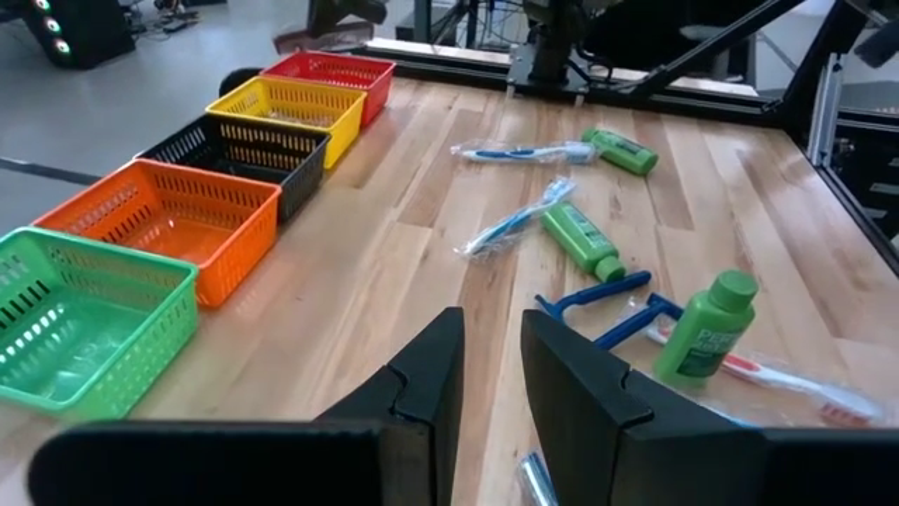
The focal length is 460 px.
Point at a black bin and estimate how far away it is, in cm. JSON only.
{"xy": [232, 146], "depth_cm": 51.4}
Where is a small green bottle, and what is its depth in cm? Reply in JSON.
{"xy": [620, 149], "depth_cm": 56.6}
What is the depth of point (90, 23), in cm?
292.9
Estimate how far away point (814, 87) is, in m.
0.654
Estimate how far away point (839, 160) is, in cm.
70.5
